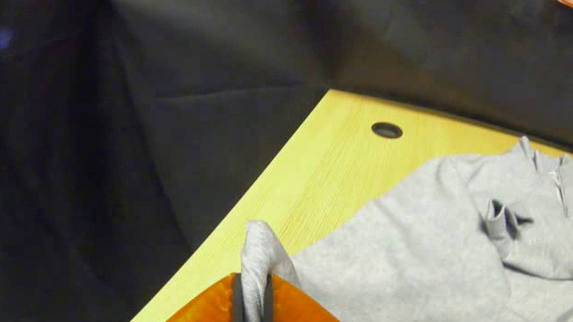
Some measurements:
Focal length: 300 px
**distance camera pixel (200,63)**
It's about 50.6 centimeters away.

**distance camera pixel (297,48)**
It's about 50.8 centimeters away.

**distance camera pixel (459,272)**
It's about 22.7 centimeters away.

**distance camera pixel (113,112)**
It's about 50.6 centimeters away.

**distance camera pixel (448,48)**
It's about 42.1 centimeters away.

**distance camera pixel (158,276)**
It's about 71.7 centimeters away.

